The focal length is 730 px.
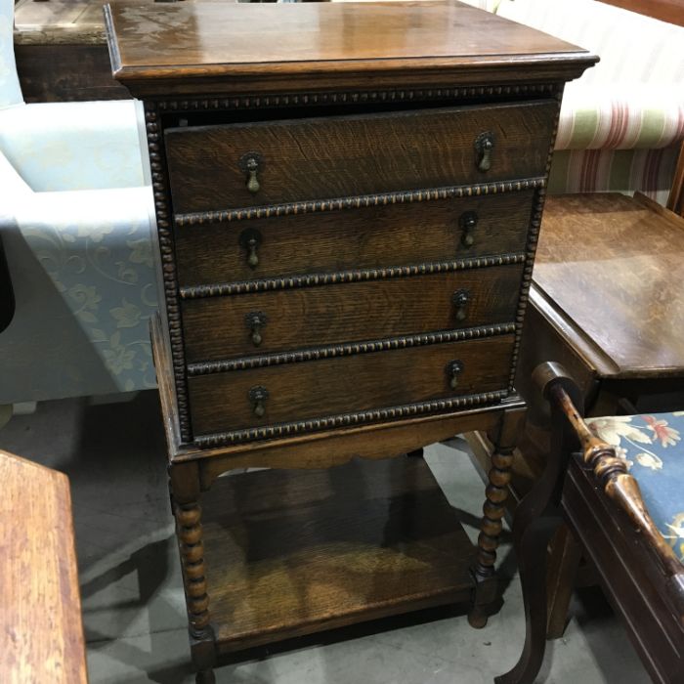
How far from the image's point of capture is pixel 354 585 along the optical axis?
1.45m

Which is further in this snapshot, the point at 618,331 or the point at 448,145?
the point at 618,331

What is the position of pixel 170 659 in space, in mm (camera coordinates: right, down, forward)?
(-337, 623, 1439)

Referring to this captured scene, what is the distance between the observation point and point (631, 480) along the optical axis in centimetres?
89

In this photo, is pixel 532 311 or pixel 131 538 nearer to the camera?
pixel 532 311

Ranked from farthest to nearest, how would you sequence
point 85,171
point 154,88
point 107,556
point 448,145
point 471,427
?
1. point 85,171
2. point 107,556
3. point 471,427
4. point 448,145
5. point 154,88

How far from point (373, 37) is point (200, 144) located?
1.01 ft

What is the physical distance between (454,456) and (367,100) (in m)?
1.22

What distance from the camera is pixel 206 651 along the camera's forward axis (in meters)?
1.32

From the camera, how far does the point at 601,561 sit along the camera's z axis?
1035 mm

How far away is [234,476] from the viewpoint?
1711 mm

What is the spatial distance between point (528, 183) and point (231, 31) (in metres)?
0.46

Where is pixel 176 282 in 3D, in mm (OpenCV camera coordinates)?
(-217, -78, 961)

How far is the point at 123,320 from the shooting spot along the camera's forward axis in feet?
5.25

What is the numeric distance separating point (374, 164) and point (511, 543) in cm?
107

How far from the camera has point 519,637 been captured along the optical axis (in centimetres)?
151

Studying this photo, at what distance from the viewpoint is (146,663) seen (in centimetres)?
143

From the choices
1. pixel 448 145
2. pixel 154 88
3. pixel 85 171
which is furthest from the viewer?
pixel 85 171

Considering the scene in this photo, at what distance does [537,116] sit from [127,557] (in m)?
1.27

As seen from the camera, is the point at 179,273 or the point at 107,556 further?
the point at 107,556

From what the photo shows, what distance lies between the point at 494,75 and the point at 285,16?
376 mm

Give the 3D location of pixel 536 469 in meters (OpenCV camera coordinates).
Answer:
(0.40, 0.26, 1.51)

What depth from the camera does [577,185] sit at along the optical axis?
6.12ft
